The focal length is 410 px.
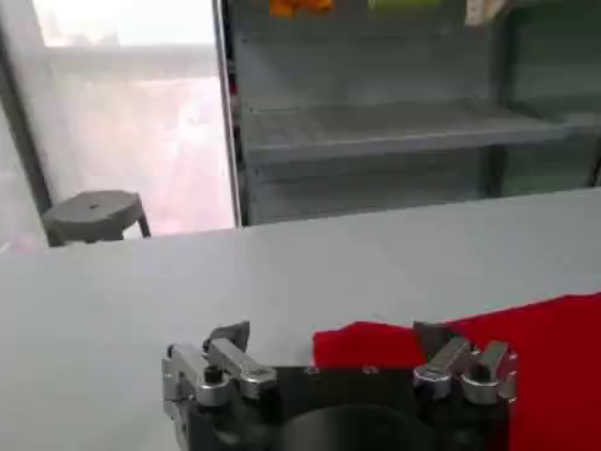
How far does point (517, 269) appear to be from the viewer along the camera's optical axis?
351 millimetres

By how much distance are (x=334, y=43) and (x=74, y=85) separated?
2.829ft

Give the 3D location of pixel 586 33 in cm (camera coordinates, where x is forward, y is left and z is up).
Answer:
(130.0, -94.0, 62.8)

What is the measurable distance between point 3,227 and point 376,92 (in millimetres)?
1440

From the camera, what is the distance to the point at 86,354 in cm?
27.6

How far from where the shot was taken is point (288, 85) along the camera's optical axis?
1.256 meters

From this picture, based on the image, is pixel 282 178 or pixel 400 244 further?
pixel 282 178

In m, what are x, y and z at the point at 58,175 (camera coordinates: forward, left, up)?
(1.463, 0.869, 0.178)

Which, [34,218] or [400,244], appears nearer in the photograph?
[400,244]

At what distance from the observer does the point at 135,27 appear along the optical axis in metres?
1.282

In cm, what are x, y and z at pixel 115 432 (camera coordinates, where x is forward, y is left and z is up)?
(22.1, 10.1, -11.3)

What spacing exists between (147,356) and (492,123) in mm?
1114

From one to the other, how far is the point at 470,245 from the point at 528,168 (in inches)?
50.65

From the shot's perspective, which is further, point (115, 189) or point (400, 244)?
point (115, 189)

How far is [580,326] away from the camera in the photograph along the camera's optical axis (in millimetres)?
280

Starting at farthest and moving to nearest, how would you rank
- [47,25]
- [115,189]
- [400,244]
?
[115,189] > [47,25] > [400,244]

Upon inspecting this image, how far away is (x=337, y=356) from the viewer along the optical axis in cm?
25.6

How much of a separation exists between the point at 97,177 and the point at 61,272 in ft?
4.086

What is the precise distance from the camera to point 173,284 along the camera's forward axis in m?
0.347

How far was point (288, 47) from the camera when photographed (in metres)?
1.208

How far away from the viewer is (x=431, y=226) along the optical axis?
17.01 inches

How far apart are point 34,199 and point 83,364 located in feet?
4.841

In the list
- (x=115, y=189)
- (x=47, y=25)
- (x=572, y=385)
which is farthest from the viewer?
(x=115, y=189)
